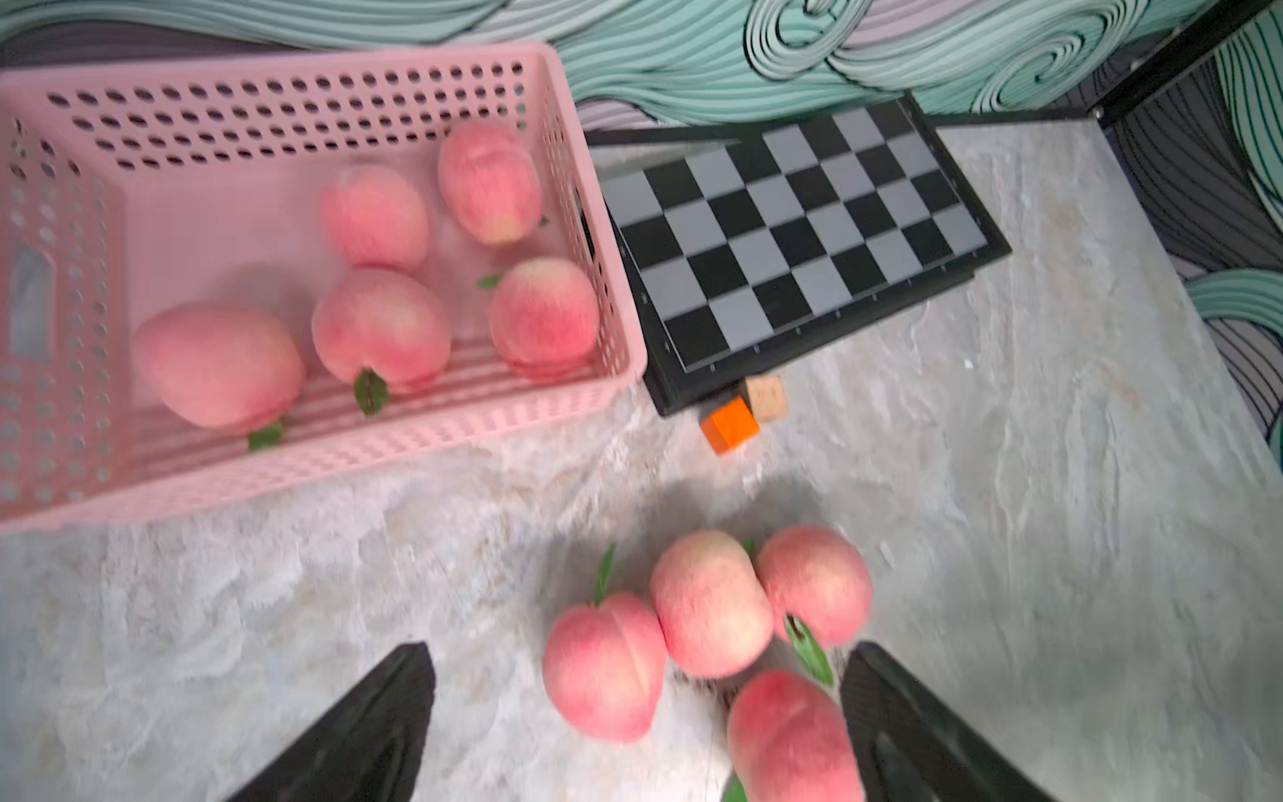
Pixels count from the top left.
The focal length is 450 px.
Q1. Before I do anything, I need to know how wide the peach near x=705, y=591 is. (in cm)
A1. 6.5 centimetres

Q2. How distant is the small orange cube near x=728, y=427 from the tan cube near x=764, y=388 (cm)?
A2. 4.2 centimetres

